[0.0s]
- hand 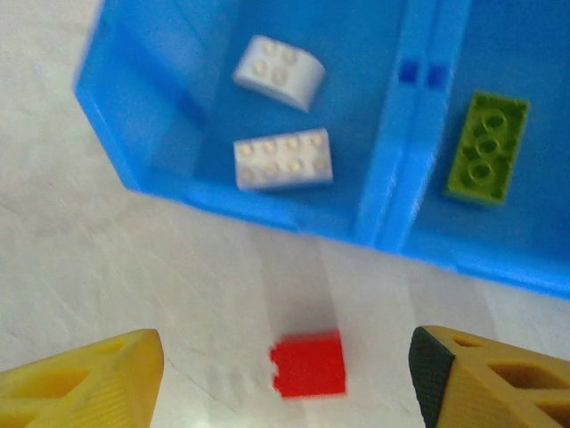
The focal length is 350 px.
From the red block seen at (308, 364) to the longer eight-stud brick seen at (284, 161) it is 5 inches.
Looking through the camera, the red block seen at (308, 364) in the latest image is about 8 inches away.
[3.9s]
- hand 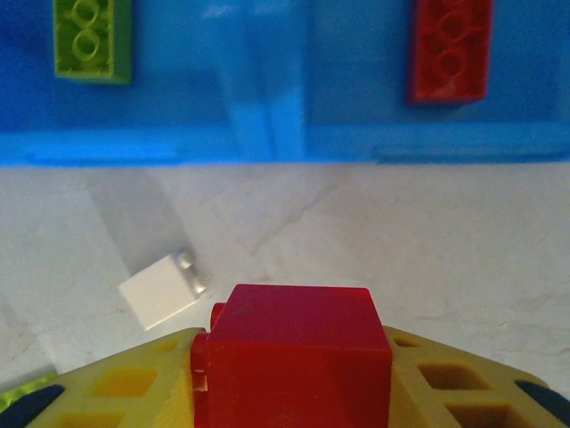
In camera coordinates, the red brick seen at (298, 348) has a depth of 3 inches.
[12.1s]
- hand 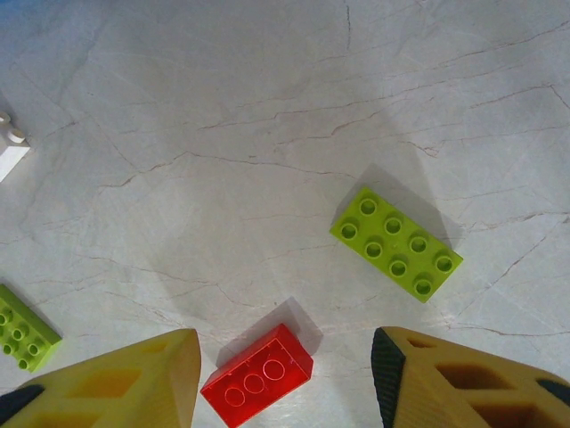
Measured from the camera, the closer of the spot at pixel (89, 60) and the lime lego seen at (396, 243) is the lime lego seen at (396, 243).
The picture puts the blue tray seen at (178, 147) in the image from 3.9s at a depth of 6 inches.
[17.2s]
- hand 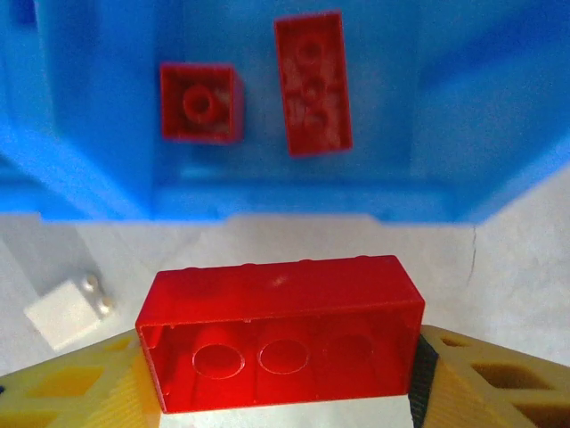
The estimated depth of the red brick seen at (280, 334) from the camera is 3 inches.
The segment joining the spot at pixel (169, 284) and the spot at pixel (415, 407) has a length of 3 inches.
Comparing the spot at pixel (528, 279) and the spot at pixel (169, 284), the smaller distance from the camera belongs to the spot at pixel (169, 284).
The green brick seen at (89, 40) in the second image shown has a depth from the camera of 7 inches.
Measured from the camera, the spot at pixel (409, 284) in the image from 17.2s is 3 inches away.
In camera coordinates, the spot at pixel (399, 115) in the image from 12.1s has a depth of 8 inches.
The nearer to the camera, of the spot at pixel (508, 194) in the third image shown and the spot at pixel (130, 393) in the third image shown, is the spot at pixel (130, 393) in the third image shown.
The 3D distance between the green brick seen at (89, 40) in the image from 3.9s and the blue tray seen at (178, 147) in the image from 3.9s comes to 3 inches.
